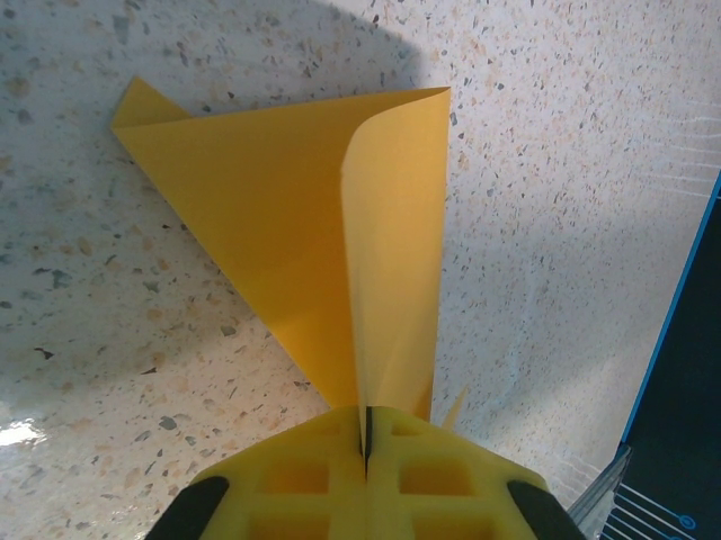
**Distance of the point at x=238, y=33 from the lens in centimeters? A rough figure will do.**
That's 9 cm.

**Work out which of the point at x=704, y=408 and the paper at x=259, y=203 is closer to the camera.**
The paper at x=259, y=203 sits closer.

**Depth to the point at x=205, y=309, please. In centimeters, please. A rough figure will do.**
It's 11 cm away.

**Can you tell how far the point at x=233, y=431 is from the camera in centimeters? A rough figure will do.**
I'd estimate 12 cm.

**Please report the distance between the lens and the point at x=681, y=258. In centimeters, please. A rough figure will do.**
Approximately 48 cm.

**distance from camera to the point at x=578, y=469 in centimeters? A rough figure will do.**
I'd estimate 44 cm.

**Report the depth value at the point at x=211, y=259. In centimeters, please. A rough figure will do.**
Somewhere near 10 cm.

